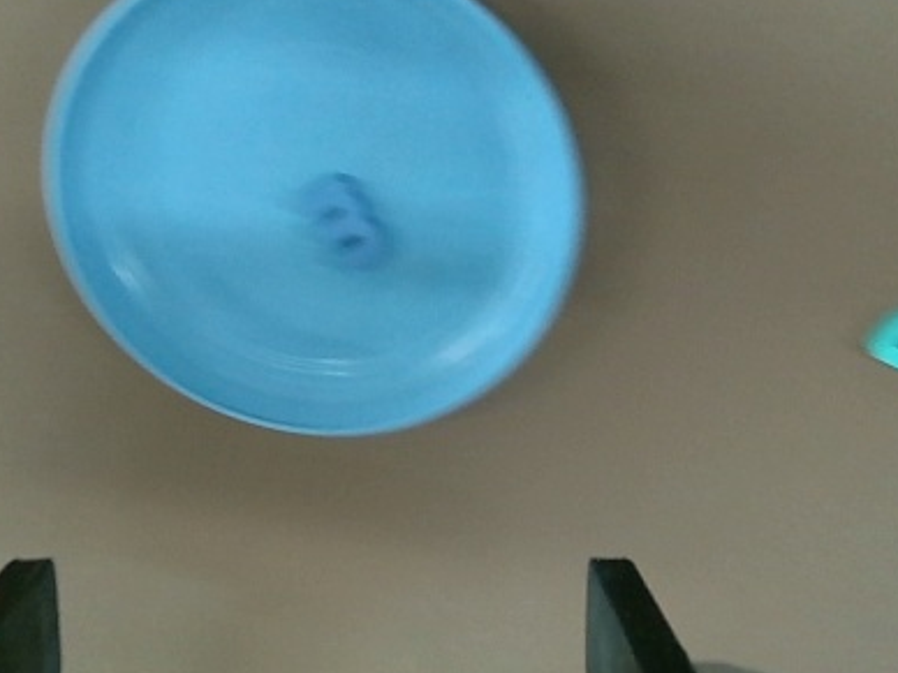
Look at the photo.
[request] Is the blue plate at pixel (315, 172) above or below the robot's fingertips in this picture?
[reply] above
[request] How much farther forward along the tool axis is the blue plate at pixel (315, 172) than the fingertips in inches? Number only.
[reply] 7.4
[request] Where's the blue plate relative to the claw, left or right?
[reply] left
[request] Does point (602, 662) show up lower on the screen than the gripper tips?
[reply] yes
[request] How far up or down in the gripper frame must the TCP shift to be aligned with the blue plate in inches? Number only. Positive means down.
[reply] -2.8
